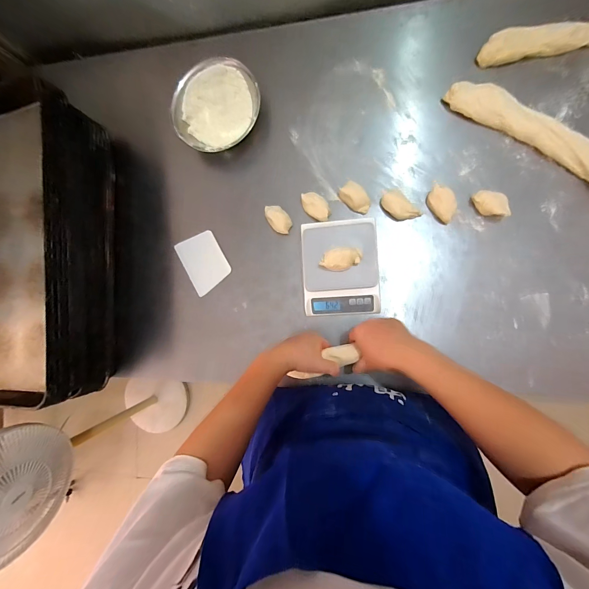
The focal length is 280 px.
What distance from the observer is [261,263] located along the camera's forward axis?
60.4cm

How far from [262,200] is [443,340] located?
1.528ft

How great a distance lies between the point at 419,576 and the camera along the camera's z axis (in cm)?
16.2

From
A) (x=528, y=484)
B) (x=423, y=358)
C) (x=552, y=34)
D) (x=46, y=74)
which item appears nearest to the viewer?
(x=528, y=484)

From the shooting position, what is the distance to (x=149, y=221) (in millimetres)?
690

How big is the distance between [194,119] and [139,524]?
687 millimetres

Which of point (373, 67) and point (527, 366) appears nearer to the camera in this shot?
point (527, 366)

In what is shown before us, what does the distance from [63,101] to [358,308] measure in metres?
0.684

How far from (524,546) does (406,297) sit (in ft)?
1.334

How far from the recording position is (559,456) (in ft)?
0.977

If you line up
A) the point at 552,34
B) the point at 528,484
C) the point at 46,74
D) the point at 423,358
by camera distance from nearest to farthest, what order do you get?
the point at 528,484 → the point at 423,358 → the point at 552,34 → the point at 46,74

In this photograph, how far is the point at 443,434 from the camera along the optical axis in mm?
402

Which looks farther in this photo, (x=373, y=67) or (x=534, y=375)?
(x=373, y=67)

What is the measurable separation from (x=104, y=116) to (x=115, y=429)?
170.4 cm

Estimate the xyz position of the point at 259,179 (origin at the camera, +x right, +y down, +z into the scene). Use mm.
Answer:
(-76, -251, 615)

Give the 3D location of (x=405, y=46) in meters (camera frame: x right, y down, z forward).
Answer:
(0.229, -0.509, 0.579)

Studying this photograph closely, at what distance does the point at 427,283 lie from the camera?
1.812 ft

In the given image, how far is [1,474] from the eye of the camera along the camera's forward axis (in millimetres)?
705

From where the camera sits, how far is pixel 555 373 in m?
0.506

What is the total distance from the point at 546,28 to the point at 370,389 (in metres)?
0.711

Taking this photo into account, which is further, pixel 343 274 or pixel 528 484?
pixel 343 274

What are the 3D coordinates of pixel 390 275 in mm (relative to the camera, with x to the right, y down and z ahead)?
(191, -38, 562)

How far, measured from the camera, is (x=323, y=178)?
597 millimetres
